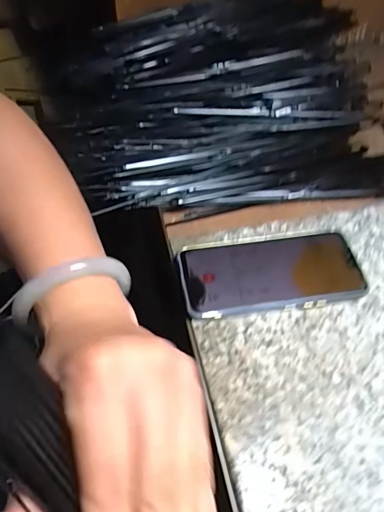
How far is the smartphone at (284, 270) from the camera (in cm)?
37.4
